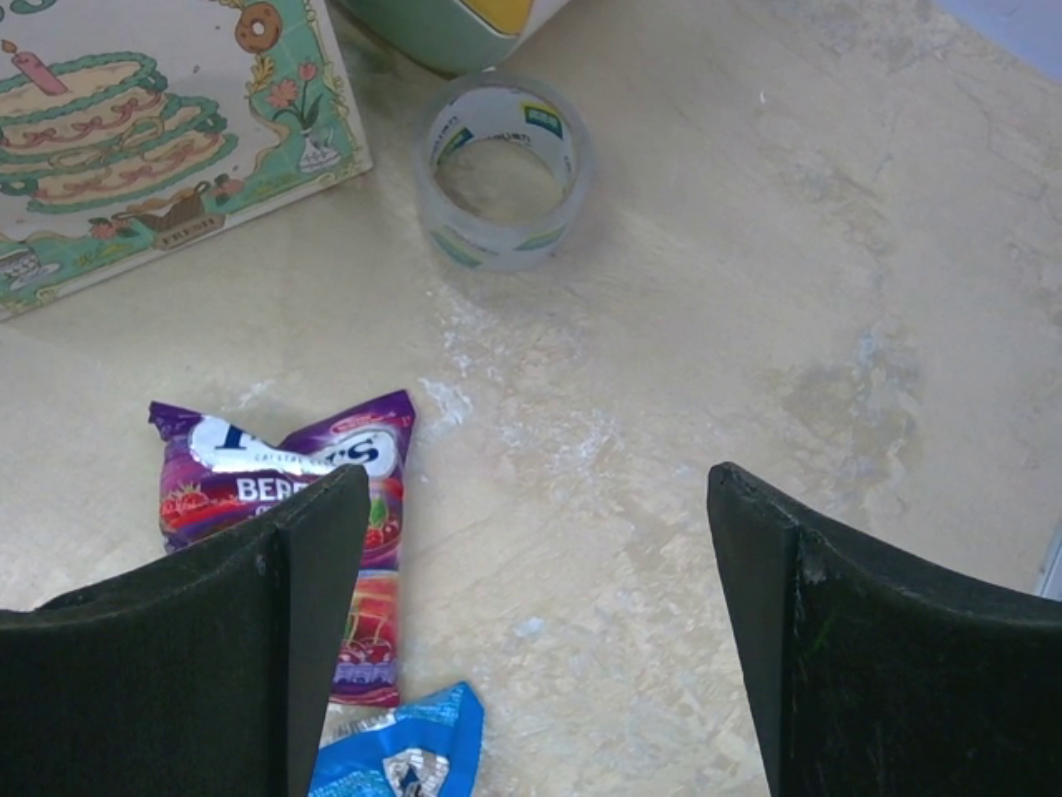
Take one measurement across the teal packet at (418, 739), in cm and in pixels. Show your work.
Actual span ≈ 6.4 cm
Edges: (341, 739), (482, 739)
Span in the image = 482 - 341 = 141 px
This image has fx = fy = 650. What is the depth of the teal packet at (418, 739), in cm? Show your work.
Depth = focal length * actual span / span in the image = 650 * 6.4 / 141 = 29.5 cm
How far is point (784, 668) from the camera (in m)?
0.103
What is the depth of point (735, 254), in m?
0.392
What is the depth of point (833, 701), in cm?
8.6
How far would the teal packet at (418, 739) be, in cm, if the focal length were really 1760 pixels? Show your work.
Depth = focal length * actual span / span in the image = 1760 * 6.4 / 141 = 79.9 cm
